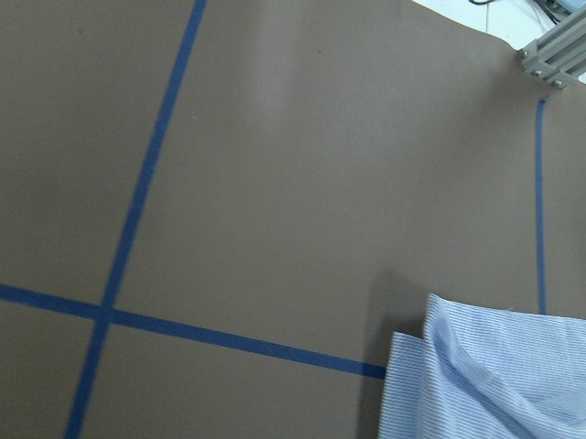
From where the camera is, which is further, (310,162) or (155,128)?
(310,162)

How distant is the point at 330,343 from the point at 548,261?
0.259m

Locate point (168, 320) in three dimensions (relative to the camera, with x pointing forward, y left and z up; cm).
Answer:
(33.0, 9.7, -7.7)

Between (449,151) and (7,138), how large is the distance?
1.365 ft

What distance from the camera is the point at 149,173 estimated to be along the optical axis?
1.197 feet

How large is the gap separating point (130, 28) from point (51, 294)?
0.256 m

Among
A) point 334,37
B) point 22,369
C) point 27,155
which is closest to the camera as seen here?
point 22,369

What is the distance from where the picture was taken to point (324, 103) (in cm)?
43.7

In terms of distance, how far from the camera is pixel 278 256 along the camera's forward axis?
371 mm

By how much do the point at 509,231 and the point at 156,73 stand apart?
1.272 feet

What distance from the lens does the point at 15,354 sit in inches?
11.70

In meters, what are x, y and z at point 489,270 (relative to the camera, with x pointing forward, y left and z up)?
(0.424, -0.195, -0.048)

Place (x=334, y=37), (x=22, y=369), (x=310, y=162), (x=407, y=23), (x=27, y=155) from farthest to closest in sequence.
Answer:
1. (x=407, y=23)
2. (x=334, y=37)
3. (x=310, y=162)
4. (x=27, y=155)
5. (x=22, y=369)

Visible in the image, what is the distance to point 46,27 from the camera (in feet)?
1.259

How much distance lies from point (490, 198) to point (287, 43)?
0.887 feet

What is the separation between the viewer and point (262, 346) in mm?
343

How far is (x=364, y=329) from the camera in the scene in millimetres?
370

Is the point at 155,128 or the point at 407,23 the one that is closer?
the point at 155,128

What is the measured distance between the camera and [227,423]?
0.319 m

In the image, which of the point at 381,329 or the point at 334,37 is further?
the point at 334,37

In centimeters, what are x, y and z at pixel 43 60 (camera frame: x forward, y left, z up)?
(37.3, 22.0, 14.2)

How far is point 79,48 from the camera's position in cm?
38.5

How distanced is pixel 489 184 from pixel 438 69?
148 mm
